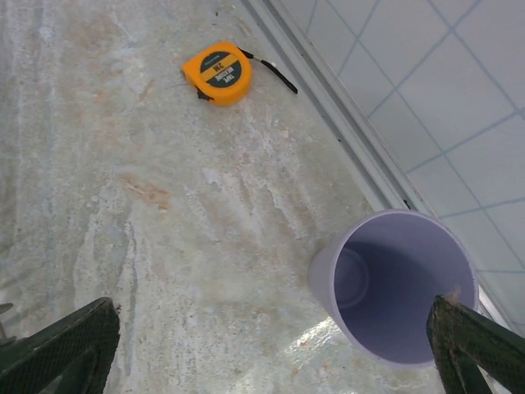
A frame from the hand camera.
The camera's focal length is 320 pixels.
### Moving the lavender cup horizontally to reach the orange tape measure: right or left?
Left.

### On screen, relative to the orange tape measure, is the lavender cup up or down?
Down.

